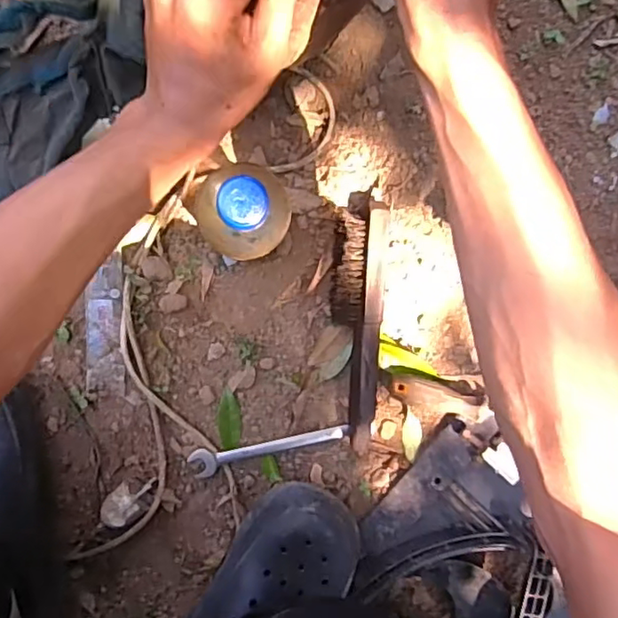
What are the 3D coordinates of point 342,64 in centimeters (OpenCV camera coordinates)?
(3.2, -23.8, 57.7)

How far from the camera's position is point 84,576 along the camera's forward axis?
0.583 meters

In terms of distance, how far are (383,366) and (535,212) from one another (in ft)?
1.165

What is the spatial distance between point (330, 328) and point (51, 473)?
0.302 m

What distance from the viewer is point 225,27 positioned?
0.298m

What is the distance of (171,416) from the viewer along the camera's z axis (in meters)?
0.583

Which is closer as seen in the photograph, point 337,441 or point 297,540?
point 297,540

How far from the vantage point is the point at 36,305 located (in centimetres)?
28.1

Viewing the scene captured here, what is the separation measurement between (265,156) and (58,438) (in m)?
0.337

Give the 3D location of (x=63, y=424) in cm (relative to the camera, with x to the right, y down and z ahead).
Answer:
(-23.6, 11.1, 57.1)

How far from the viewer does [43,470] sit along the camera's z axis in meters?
0.564

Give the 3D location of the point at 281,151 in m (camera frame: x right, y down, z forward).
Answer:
(-0.027, -0.153, 0.576)

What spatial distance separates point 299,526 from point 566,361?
343 mm

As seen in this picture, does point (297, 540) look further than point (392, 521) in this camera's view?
No

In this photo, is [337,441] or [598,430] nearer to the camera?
[598,430]

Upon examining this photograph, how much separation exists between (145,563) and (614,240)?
23.11 inches

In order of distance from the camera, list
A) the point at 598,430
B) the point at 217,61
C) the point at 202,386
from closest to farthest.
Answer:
the point at 598,430
the point at 217,61
the point at 202,386

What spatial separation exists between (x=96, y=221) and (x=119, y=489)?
1.142ft

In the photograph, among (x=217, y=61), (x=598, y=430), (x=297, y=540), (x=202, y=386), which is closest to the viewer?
(x=598, y=430)

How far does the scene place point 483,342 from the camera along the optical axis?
29.5cm

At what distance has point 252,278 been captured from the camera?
1.923 ft

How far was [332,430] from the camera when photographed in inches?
23.81

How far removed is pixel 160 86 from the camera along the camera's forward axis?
33.0 centimetres
